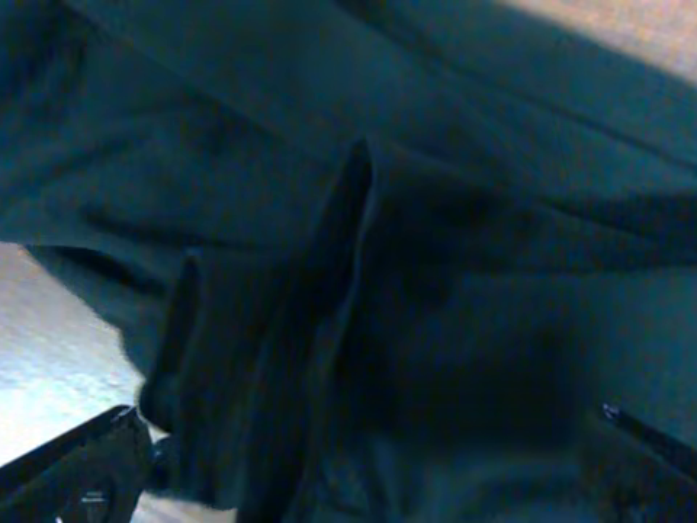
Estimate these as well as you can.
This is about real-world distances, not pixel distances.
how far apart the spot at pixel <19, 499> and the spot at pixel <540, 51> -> 202 mm.
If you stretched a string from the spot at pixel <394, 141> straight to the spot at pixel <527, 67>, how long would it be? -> 61 mm.
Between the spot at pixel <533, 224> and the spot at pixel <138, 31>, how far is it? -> 160 mm.
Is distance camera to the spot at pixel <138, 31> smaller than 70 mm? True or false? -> False.
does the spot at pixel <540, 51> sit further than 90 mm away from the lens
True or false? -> True.
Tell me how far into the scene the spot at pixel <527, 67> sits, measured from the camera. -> 180 mm.
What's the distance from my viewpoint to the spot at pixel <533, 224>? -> 169 mm.
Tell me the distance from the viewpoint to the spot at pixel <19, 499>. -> 64 mm.
